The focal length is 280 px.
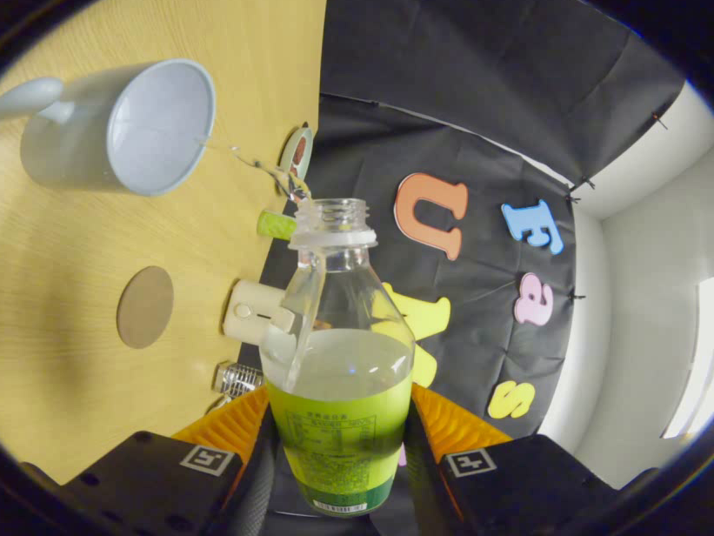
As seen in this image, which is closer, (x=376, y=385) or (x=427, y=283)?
(x=376, y=385)

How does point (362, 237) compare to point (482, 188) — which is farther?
point (482, 188)

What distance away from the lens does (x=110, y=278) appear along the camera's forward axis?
0.620 ft

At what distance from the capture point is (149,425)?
255mm

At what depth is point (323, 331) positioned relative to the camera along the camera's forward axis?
9.4 centimetres

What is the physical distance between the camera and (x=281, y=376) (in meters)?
0.092

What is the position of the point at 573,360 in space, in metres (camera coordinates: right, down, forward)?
(1.198, 0.574, 1.097)

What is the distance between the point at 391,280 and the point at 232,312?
0.532m

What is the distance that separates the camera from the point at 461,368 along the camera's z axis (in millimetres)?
893

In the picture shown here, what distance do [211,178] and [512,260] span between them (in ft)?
3.562

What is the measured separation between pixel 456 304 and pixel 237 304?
72.4cm

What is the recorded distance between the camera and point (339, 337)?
0.093 metres

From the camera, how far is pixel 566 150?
952 mm

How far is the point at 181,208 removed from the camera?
28.8 cm

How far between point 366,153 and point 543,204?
90.9cm

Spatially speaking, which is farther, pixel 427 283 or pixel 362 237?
pixel 427 283

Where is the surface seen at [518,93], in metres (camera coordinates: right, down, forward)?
(0.657, -0.798, 0.746)

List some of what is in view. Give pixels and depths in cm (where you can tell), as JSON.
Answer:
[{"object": "white room wall", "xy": [659, 300]}, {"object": "flat round brown coaster", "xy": [145, 307], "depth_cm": 25.5}, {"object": "green label", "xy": [340, 442], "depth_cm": 8.7}, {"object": "pale wood-grain table", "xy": [43, 318]}, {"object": "handle", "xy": [28, 98]}]
